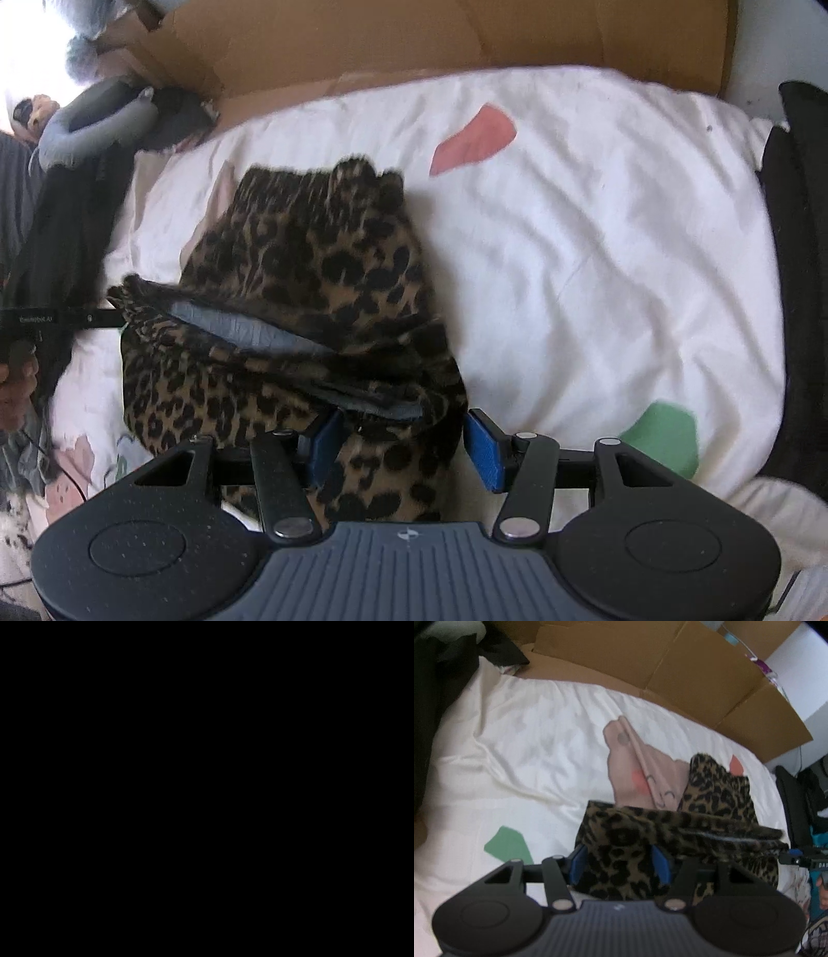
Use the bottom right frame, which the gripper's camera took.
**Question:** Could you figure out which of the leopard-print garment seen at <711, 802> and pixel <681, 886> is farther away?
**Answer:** The leopard-print garment seen at <711, 802>.

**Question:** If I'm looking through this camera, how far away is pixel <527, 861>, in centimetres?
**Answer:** 16.5 centimetres.

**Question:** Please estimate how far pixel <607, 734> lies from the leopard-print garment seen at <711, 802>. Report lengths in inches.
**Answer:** 6.8 inches.

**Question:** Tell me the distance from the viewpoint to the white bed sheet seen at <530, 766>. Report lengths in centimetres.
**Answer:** 20.0 centimetres.

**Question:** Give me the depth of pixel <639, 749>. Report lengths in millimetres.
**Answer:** 256 millimetres.

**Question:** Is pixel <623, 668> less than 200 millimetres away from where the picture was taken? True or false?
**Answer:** False.

